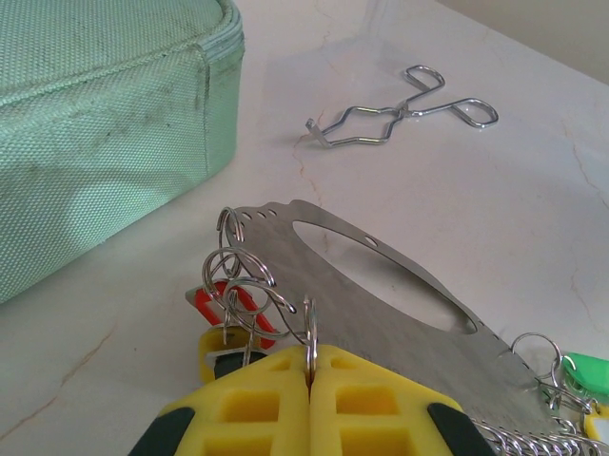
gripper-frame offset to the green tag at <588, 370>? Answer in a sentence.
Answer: Move the gripper 0.145 m to the right, 0.078 m down and 0.072 m forward.
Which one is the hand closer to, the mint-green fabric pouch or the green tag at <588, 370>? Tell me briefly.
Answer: The mint-green fabric pouch.
